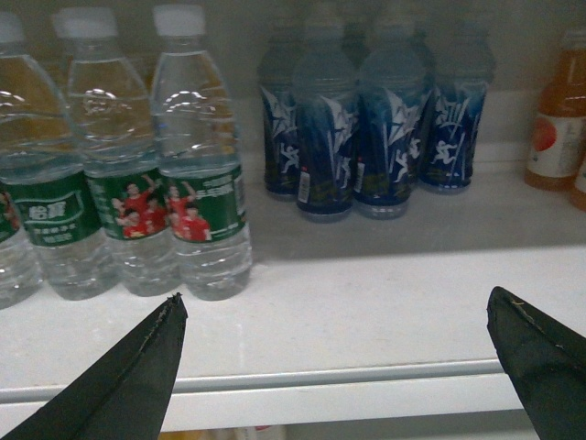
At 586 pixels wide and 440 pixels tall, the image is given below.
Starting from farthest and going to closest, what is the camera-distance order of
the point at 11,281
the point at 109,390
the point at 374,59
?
the point at 374,59 > the point at 11,281 > the point at 109,390

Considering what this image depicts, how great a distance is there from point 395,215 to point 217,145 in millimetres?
254

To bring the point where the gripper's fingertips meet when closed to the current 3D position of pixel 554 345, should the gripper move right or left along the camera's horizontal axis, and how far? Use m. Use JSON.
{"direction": "right", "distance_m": 0.044}

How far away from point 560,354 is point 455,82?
425 millimetres

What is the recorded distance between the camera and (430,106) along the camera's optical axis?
1.507 feet

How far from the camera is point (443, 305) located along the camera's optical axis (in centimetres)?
31.1

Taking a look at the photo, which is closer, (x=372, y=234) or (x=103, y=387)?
(x=103, y=387)

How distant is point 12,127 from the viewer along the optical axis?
0.818 feet

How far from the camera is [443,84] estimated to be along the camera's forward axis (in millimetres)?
436

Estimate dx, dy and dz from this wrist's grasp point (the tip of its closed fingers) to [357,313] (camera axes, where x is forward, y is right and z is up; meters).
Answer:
(0.204, 0.036, -0.044)

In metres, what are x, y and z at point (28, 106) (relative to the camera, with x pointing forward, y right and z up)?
(0.250, -0.189, 0.086)

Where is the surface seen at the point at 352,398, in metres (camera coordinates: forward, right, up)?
(0.252, 0.034, -0.114)

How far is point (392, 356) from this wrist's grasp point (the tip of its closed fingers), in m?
0.186

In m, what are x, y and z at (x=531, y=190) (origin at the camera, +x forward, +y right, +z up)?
(0.506, 0.315, 0.058)

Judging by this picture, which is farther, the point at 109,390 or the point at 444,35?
the point at 444,35

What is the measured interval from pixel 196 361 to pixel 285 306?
0.275 feet

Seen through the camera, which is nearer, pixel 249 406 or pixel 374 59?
pixel 249 406

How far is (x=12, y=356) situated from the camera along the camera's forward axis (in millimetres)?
270

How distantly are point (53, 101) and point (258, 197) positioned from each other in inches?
10.72

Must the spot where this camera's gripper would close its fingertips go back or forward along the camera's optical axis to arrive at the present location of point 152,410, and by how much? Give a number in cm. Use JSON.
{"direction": "back", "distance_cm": 2.0}

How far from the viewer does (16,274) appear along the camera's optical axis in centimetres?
31.2

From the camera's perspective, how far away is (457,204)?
475mm

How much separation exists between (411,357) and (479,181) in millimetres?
359

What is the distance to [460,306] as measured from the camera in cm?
31.0

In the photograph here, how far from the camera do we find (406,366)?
0.257 m

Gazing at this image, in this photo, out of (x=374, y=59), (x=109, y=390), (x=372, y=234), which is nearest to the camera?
(x=109, y=390)

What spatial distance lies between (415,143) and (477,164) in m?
0.140
